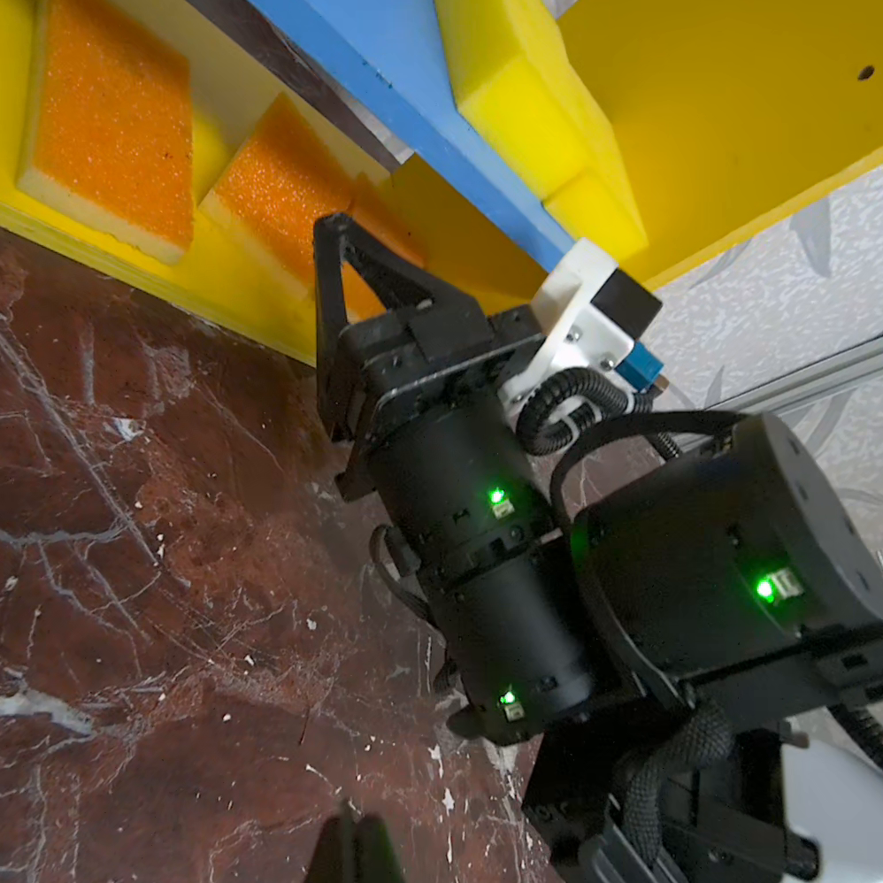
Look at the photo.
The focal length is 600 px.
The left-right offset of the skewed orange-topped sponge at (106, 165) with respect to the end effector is 10.4 cm to the left.
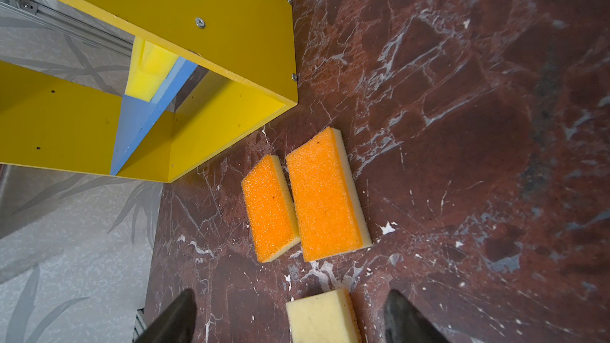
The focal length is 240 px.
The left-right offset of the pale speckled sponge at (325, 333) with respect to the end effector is 3.6 cm to the right.
